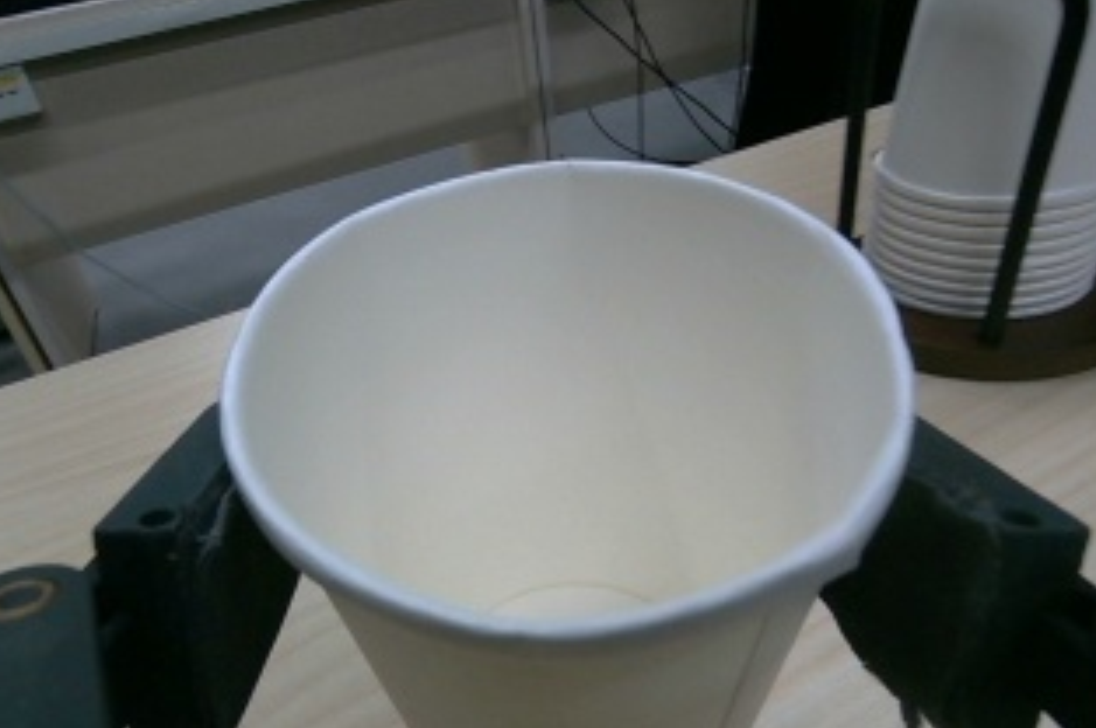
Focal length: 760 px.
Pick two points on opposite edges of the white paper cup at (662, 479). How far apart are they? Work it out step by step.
Actual span ≈ 5.1 cm
Endpoints: (236, 479), (898, 479)
Span in pixels = 898 − 236 = 662 px
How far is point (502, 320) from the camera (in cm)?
10.1
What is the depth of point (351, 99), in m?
1.578
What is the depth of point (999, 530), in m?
0.063
